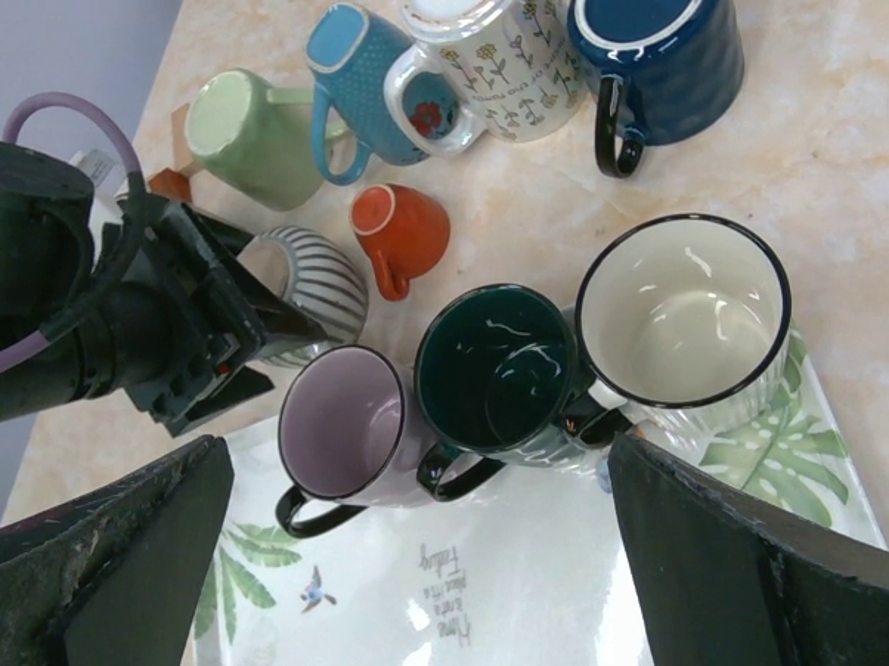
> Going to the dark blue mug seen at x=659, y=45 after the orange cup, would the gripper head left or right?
right
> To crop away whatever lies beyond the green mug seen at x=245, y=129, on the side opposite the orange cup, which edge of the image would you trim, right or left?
left
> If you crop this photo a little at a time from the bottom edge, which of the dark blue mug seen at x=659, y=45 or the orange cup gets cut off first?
the orange cup
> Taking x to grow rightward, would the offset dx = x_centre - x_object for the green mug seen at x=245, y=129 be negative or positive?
positive
